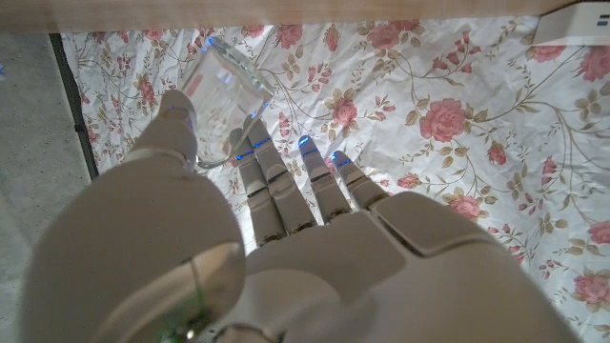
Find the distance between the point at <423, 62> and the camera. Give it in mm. Close to 427 mm.
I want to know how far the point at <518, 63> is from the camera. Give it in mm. 399 mm or so.
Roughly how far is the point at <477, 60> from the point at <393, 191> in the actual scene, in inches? Best guess: 11.1 in.
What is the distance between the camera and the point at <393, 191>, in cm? It's 49.8 cm away.
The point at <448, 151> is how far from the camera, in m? About 0.453 m.
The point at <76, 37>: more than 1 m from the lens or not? no
